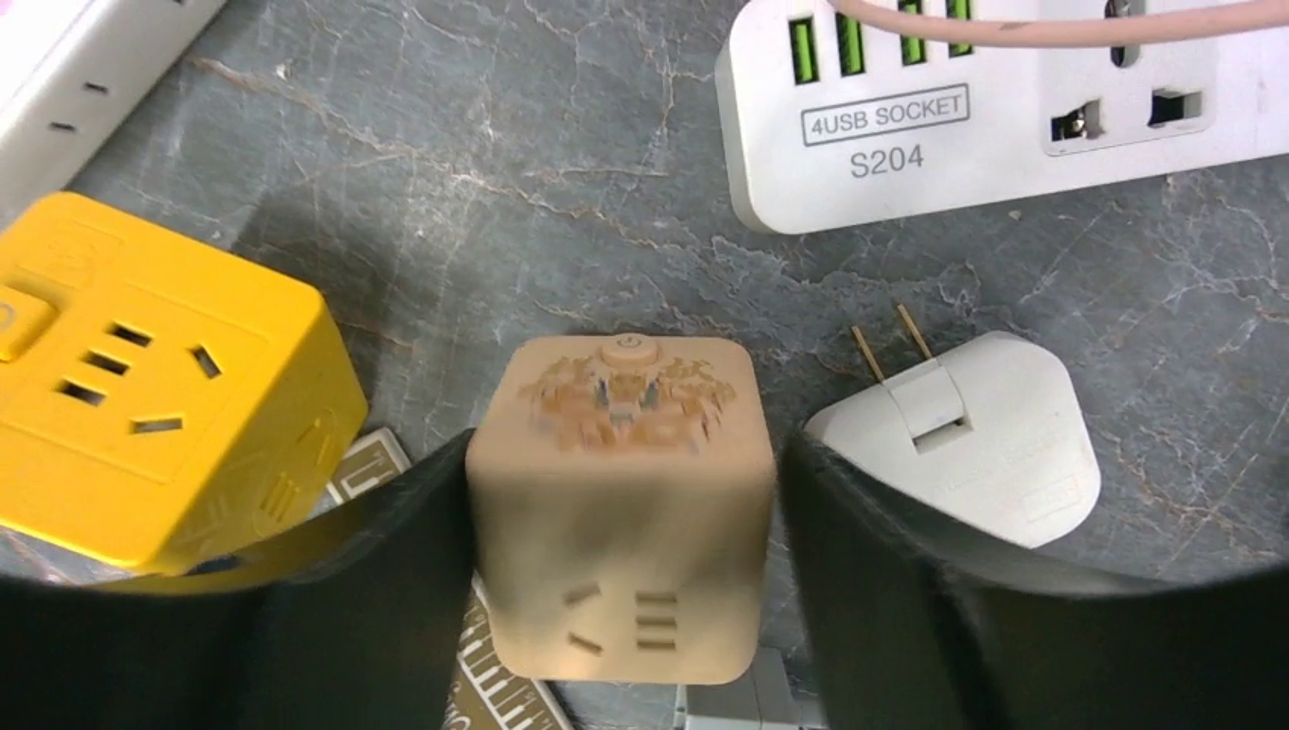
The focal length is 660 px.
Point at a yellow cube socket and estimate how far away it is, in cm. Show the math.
Location: (139, 396)
Edge pixels: (98, 559), (211, 247)
Size in the image = sqrt((211 - 98)^2 + (559 - 247)^2) = 332 px
Real size: about 6.1 cm
Distance = focal length * real size / size in the image = 660 * 6.1 / 332 = 12.1 cm
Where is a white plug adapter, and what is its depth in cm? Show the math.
Location: (965, 434)
Edge pixels: (886, 379), (1100, 481)
Size in the image = sqrt((1100 - 886)^2 + (481 - 379)^2) = 237 px
Real size: about 6.0 cm
Distance = focal length * real size / size in the image = 660 * 6.0 / 237 = 16.7 cm
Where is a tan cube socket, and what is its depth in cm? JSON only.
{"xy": [620, 504], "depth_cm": 11.0}
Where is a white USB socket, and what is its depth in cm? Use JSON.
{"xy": [990, 107], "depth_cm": 13.3}
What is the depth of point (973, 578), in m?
0.066
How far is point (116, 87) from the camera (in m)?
0.156
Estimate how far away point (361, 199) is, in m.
0.172
